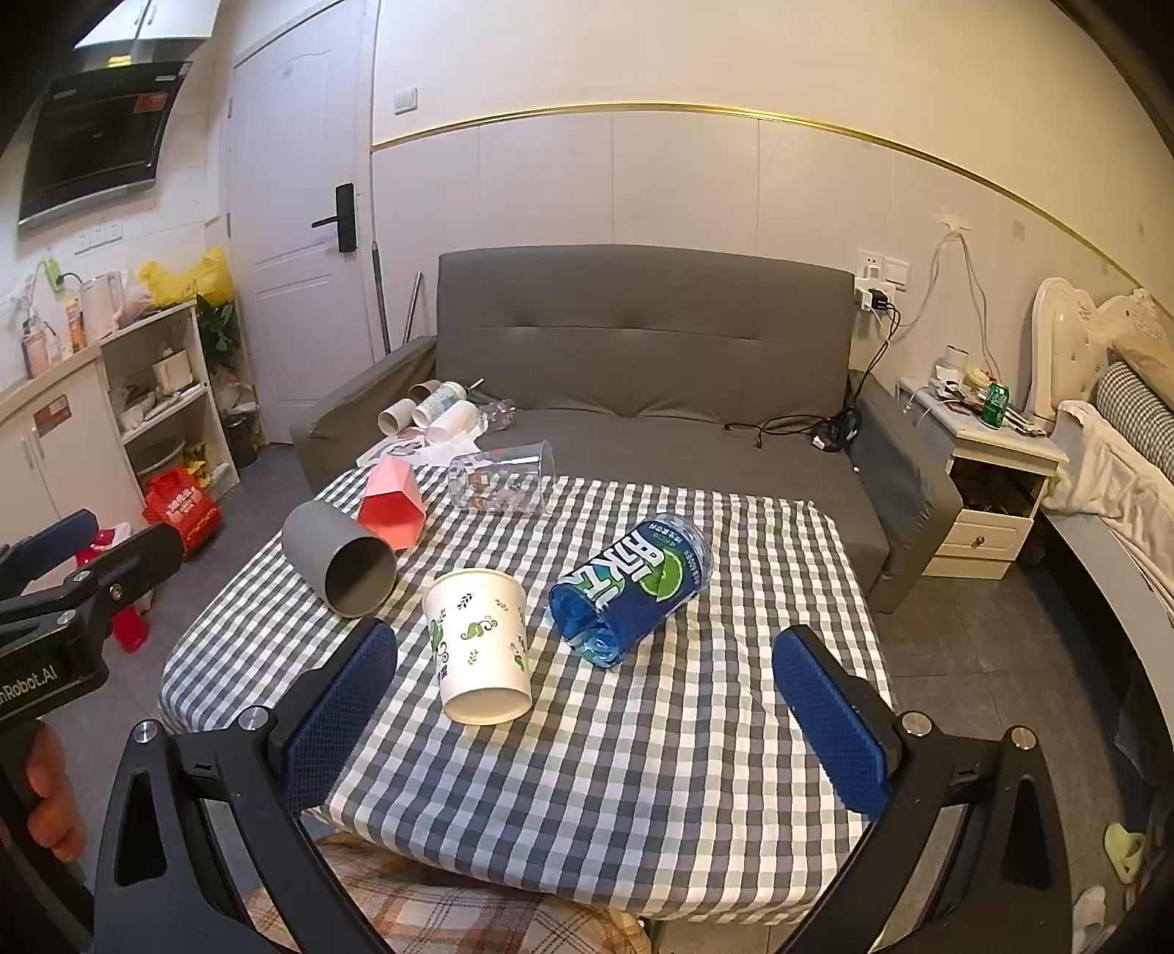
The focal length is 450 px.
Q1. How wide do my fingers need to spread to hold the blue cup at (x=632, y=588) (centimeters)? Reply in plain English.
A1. Width-wise, the blue cup at (x=632, y=588) comes in at 6.3cm.

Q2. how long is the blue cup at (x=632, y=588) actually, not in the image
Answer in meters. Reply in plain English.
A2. The longest visible dimension of the blue cup at (x=632, y=588) is 0.123m.

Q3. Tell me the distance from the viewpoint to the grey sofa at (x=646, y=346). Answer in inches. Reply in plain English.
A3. The camera is separated from the grey sofa at (x=646, y=346) by 43.6in.

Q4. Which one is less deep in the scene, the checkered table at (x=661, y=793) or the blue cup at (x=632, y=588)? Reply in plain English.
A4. When the checkered table at (x=661, y=793) and the blue cup at (x=632, y=588) are compared by distance to the camera, the closer is the checkered table.

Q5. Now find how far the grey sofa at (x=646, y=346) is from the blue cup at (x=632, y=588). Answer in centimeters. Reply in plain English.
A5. Going straight from the blue cup at (x=632, y=588) to the grey sofa at (x=646, y=346) covers 95.1cm.

